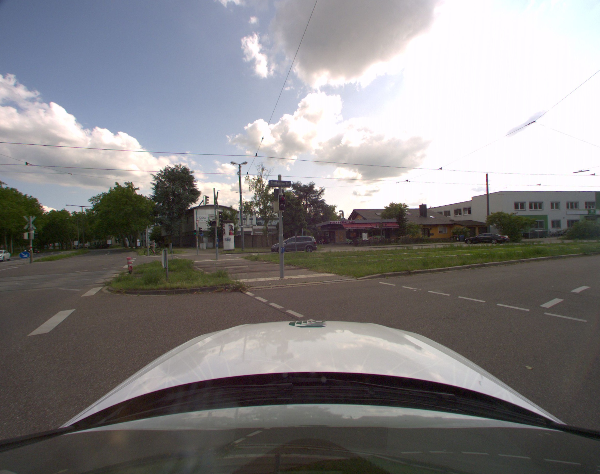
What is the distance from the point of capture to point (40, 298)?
6.20 m

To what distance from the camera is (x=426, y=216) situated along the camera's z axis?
47171mm

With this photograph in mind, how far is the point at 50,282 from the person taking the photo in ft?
30.6

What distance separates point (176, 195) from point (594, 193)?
291ft

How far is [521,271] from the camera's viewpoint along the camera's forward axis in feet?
27.0

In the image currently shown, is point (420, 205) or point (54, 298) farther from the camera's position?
point (420, 205)

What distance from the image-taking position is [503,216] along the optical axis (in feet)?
107

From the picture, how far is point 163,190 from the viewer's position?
48052mm

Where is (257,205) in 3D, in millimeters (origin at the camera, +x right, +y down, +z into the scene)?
(-7730, -4979, 36993)

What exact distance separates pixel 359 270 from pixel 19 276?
17305mm

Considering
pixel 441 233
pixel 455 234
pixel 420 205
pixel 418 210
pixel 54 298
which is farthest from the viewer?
pixel 418 210

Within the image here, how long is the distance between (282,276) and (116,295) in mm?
4748

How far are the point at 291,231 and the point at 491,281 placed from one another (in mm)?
27960

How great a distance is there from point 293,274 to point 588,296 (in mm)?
7812

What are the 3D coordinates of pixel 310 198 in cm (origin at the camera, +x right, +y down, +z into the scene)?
(172, -1016, 6288)

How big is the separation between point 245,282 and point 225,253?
19.8 metres

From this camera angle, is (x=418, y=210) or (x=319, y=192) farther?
(x=319, y=192)

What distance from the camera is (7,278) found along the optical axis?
1132 cm

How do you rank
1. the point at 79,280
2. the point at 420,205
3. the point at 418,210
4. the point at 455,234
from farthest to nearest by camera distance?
the point at 418,210 > the point at 420,205 > the point at 455,234 > the point at 79,280

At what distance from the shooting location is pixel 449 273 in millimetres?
8093

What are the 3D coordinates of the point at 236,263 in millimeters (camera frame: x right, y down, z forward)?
(-4282, 1729, 14271)

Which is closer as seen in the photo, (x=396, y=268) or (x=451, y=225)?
(x=396, y=268)

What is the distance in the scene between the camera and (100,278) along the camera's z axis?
32.2ft
